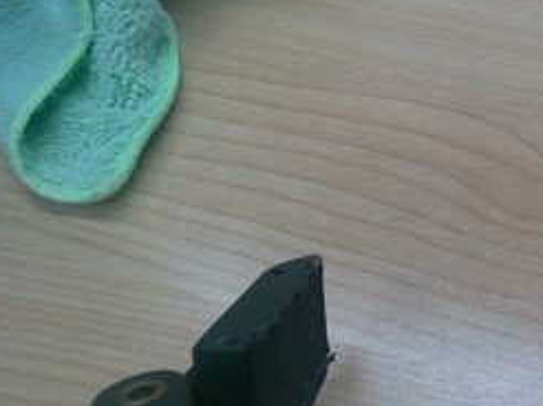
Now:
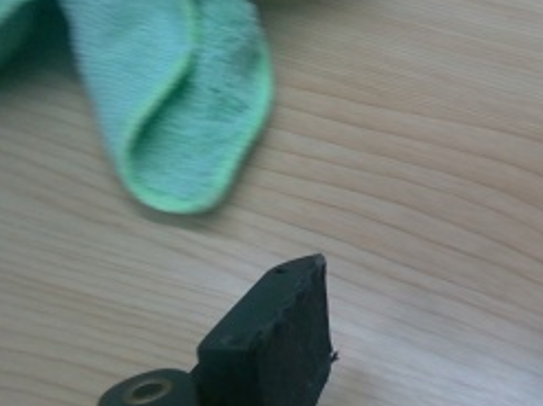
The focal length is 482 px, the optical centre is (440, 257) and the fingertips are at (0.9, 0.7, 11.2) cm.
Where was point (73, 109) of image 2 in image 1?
out of view
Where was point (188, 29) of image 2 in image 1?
[84, 15]
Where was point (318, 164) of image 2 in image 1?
[229, 146]
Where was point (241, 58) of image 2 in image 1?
[143, 42]
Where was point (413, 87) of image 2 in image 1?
[326, 64]
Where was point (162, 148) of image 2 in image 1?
[60, 138]
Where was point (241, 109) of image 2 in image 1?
[144, 94]
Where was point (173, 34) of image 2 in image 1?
[67, 20]
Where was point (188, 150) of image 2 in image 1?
[88, 139]
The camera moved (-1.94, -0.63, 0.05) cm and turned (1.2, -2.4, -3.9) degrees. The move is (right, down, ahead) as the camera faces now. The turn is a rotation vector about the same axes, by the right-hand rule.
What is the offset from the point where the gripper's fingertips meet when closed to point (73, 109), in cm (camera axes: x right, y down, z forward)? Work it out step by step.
Match in image 1: out of view, so can't triangulate
Estimated depth ≈ 17.3 cm
Right of the camera ≈ -13.3 cm
Down from the camera ≈ -5.4 cm
From the fingertips = (right, down, depth) - fingertips = (-13.3, -5.4, 17.3) - (0.9, 0.7, 11.2) = (-14.2, -6.1, 6.1) cm
Between the fingers? no
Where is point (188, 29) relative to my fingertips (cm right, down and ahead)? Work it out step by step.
Match in image 1: (84, 15)
Lens distortion: small
Without the rotation = (84, 15) rotated by (-1.2, 2.4, 3.9) degrees = (134, 12)
Shift in x = 134 - 188 = -54 px
Pixels from centre = 134 - 440 = -306 px
Depth = (focal length * move right - pixels from centre * move ahead) / shift = (482 * (-1.94) - (-306) * 0.05) / (-54) = (-935.08 - (-15.3)) / (-54) = -919.78 / (-54) = 17.0 cm
Right of the camera = (x - centre x) * depth / focal length = (188 - 440) * 17.0 / 482 = -8.9 cm
Down from the camera = (y - centre y) * depth / focal length = (29 - 257) * 17.0 / 482 = -8.0 cm
From the fingertips = (right, down, depth) - fingertips = (-8.9, -8.0, 17.0) - (0.9, 0.7, 11.2) = (-9.8, -8.7, 5.8) cm
Between the fingers? no
